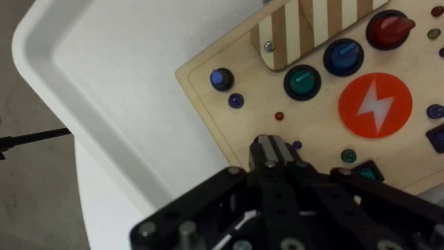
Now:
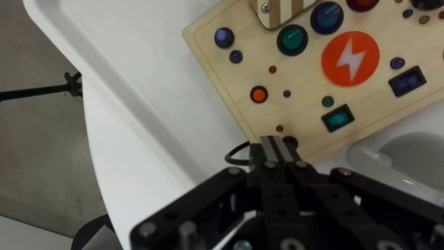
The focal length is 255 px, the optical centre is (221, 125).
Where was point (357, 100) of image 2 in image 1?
[386, 156]
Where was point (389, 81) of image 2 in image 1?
[426, 133]
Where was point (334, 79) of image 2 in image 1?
[356, 129]
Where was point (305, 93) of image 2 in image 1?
[320, 145]
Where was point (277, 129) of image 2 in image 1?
hidden
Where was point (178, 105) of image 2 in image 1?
[173, 151]
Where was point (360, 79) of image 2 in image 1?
[389, 130]
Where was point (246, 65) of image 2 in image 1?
[247, 110]
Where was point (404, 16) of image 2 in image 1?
[441, 55]
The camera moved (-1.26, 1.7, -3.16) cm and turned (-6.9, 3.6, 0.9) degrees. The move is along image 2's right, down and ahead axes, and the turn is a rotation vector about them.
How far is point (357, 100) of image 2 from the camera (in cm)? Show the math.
Match in image 1: (386, 156)
Lens distortion: small
Corrected for the turn = (386, 156) rotated by (6.9, -3.6, -0.9) degrees = (363, 122)
Disparity in y = 122 - 100 = 22 px
Pixels from centre = 122 - 125 = -3 px
Depth = (focal length * move down - pixels from centre * move ahead) / disparity = (255 * 1.7 - (-3) * (-3.16)) / 22 = (433.5 - 9.48) / 22 = 424.02 / 22 = 19.3 cm
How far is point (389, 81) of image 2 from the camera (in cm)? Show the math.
Match in image 1: (426, 133)
Lens distortion: small
Corrected for the turn = (426, 133) rotated by (6.9, -3.6, -0.9) degrees = (401, 100)
Disparity in y = 100 - 81 = 19 px
Pixels from centre = 100 - 125 = -25 px
Depth = (focal length * move down - pixels from centre * move ahead) / disparity = (255 * 1.7 - (-25) * (-3.16)) / 19 = (433.5 - 79) / 19 = 354.5 / 19 = 18.7 cm
